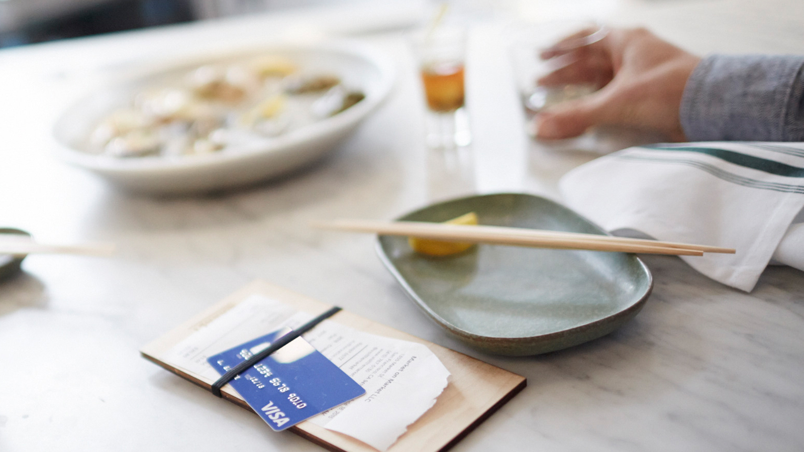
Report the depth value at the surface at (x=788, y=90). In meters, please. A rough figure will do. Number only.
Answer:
0.52
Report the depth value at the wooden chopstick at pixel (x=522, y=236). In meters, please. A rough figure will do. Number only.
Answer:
0.49
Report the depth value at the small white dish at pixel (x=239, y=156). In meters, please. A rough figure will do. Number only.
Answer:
0.65
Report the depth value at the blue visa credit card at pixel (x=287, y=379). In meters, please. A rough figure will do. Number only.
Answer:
0.44
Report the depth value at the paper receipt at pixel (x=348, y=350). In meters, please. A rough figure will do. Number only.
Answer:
0.46
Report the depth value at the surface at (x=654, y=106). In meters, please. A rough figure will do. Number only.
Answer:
0.61
